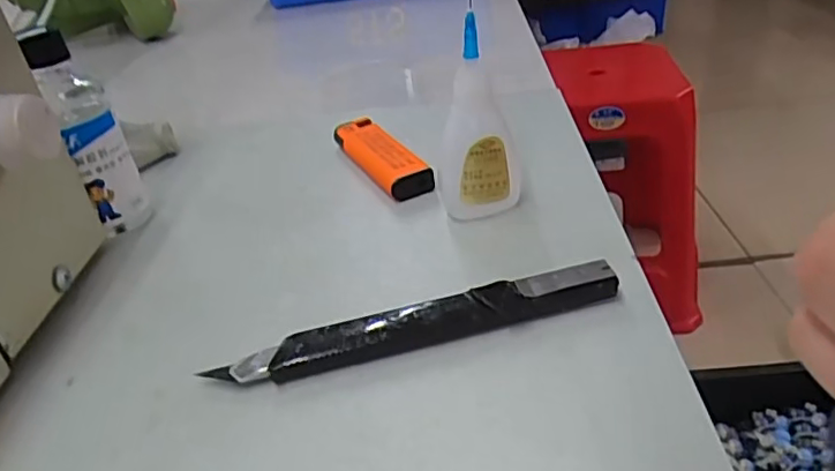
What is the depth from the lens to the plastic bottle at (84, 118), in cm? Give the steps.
Opposite edges: (42, 28), (135, 228)
True size across the line of sight: about 10.1 cm
Apparent size = sqrt((135 - 42)^2 + (228 - 28)^2) = 221 px
Focal length: about 650 px
Depth = focal length * true size / apparent size = 650 * 10.1 / 221 = 29.7 cm
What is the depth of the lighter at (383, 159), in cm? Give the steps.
Opposite edges: (344, 123), (424, 194)
True size across the line of sight: about 5.6 cm
Apparent size = sqrt((424 - 344)^2 + (194 - 123)^2) = 107 px
Depth = focal length * true size / apparent size = 650 * 5.6 / 107 = 34.0 cm
